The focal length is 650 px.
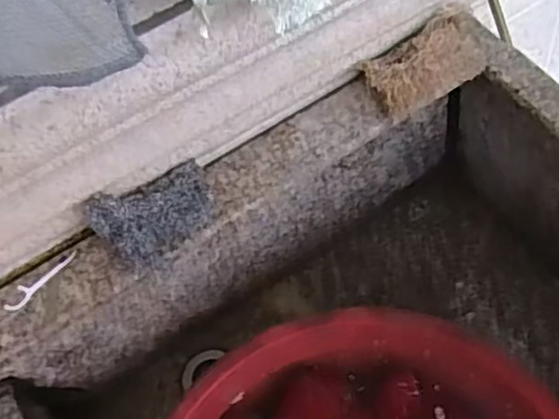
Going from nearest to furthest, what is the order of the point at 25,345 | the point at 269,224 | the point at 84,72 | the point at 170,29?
the point at 84,72 → the point at 170,29 → the point at 25,345 → the point at 269,224

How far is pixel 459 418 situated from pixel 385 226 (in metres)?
0.27

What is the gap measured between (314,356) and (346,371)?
0.103 feet

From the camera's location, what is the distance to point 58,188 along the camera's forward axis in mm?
519

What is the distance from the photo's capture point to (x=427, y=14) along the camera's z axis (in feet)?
1.92

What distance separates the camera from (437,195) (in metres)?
0.76

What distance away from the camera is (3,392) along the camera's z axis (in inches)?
24.52

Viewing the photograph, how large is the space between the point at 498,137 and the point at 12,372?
0.52m

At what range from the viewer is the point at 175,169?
0.55 meters

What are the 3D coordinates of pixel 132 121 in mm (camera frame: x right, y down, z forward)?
(-106, -63, 499)

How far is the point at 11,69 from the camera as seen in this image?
362mm

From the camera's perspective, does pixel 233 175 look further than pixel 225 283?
No

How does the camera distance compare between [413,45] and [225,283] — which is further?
[225,283]

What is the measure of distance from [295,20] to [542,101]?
0.807 ft

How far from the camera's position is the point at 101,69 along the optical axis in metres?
0.38

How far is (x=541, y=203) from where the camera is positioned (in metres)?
0.64

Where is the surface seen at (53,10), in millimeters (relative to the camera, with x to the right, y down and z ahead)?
(-111, -98, 347)

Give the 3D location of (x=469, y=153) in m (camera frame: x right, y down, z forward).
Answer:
(0.216, -0.063, 0.718)

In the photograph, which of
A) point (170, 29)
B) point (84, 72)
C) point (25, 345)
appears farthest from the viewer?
point (25, 345)

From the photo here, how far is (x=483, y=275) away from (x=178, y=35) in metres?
0.41

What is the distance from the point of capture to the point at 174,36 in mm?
471

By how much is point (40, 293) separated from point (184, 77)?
213 mm

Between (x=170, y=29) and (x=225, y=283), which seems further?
(x=225, y=283)
